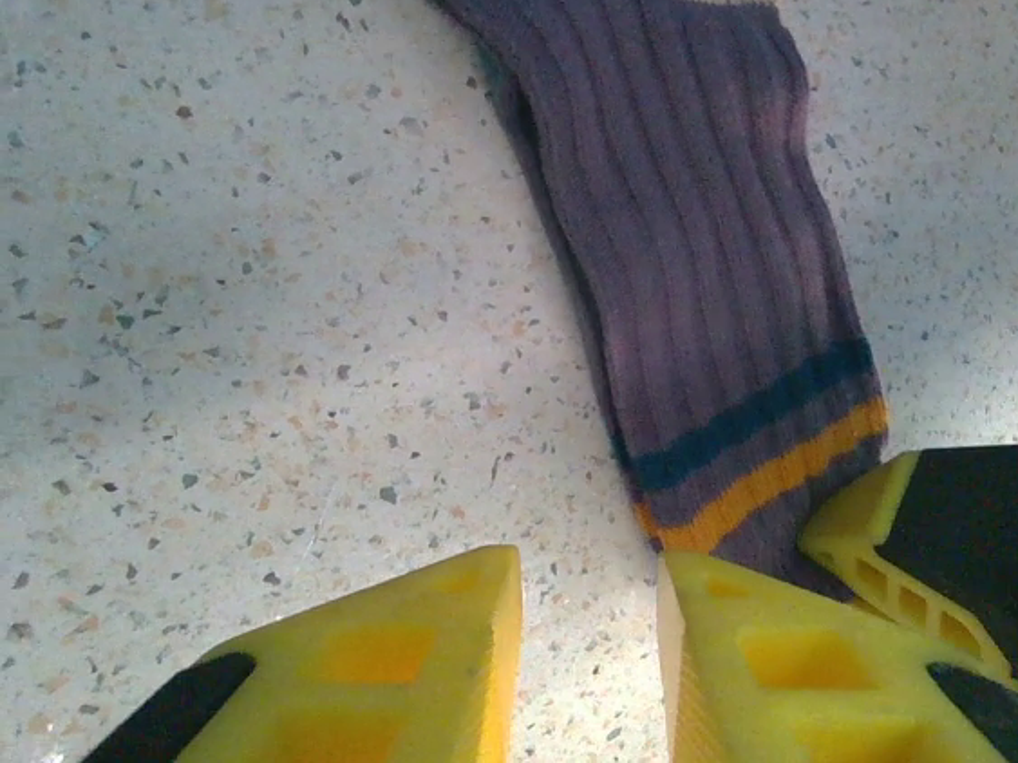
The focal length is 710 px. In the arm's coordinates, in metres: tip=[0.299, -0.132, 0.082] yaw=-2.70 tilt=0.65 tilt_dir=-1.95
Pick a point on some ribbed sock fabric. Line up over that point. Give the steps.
Ribbed sock fabric: pixel (653, 107)
Going straight down, the gripper lands at: (431, 468)
Error right in the picture ≈ 0.054 m
Error up in the picture ≈ 0.085 m
Picture right, in the arm's axes = (cos(yaw), sin(yaw)) = (cos(-2.70), sin(-2.70)) = (-0.904, -0.427)
Picture up, in the arm's axes = (-sin(yaw), cos(yaw)) = (0.427, -0.904)
Move = error right * picture right + error up * picture up = 0.054 * (-0.904, -0.427) + 0.085 * (0.427, -0.904) = (-0.013, -0.100) m
Goal = tip + move = (0.299, -0.132) + (-0.013, -0.100) = (0.286, -0.232) m
Distance to move = sqrt((-0.013)^2 + (-0.100)^2) = 0.101 m
Lined up before the move (within 0.02 m)? 0.101 >= 0.02, so no
